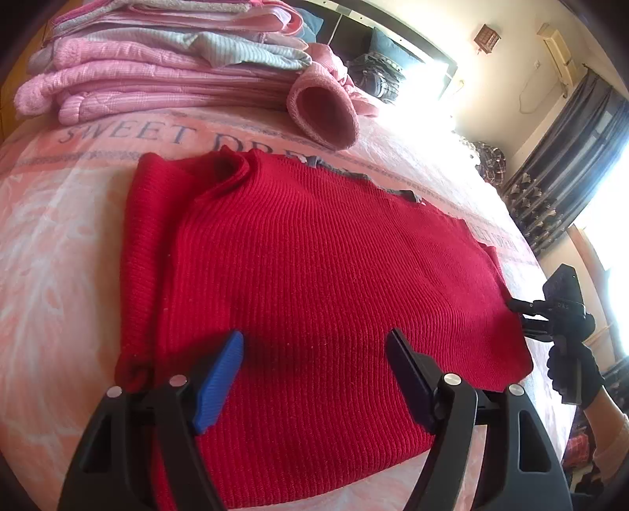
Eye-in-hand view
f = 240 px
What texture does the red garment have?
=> It has a ribbed knit texture with fine parallel ridges.
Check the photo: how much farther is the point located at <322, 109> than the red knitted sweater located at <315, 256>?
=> 10.7 cm
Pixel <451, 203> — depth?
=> 41.1 cm
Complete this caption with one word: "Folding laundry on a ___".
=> Bed
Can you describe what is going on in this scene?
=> A red ribbed knit garment is laid out on a bed with a pale pink patterned cover, with black gripper jaws in front of it and another gripper held by a gloved hand at the right. A pile of folded pink and pale clothing sits behind it. Dark curtains hang beside a bright window on the right.
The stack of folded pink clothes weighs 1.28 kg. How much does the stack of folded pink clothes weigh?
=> The stack of folded pink clothes weighs 1.28 kg.
